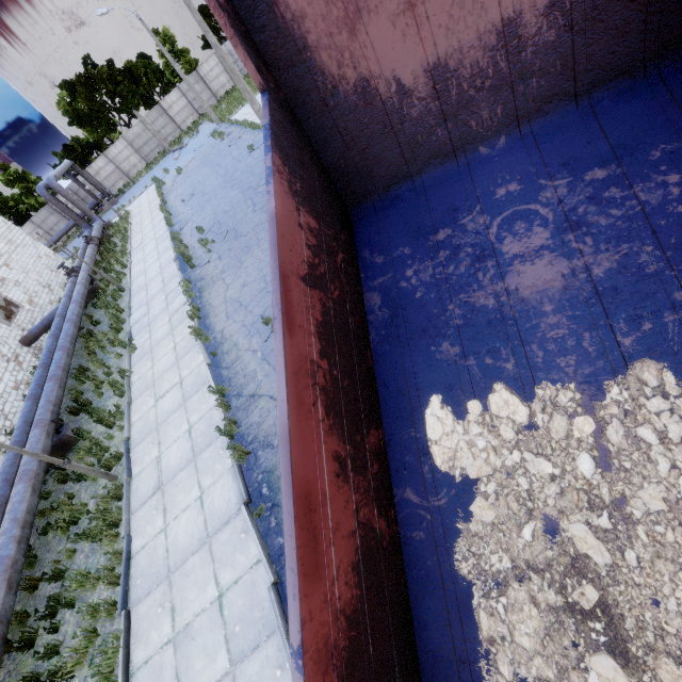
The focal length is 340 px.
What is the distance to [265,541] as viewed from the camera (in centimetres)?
579

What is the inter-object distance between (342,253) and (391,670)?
3.10 m

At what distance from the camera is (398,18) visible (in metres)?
2.55

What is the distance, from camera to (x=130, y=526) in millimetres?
7676

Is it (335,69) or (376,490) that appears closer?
(376,490)

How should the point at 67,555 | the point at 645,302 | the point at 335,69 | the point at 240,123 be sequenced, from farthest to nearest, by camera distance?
the point at 240,123, the point at 67,555, the point at 335,69, the point at 645,302

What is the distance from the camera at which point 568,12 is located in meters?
2.44

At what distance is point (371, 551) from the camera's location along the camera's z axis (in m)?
2.27

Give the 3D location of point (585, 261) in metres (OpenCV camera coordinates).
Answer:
(1.83, -0.59, 2.55)

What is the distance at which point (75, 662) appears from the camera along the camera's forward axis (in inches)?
242

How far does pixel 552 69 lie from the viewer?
2689 millimetres

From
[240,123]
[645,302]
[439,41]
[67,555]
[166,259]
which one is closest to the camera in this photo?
[645,302]

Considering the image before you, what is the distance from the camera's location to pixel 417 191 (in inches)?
135

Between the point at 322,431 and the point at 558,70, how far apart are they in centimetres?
331

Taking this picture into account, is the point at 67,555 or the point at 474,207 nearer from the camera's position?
the point at 474,207

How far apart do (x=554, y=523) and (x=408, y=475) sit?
3.36 ft

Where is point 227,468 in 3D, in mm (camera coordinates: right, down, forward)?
(-2388, 2680, 7176)

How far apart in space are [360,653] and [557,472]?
64.9 inches

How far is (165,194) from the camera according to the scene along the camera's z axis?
26.8 meters

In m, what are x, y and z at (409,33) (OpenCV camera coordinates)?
(0.53, -2.35, 2.61)

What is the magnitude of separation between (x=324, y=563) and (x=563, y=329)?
225 centimetres

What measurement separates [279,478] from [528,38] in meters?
6.66
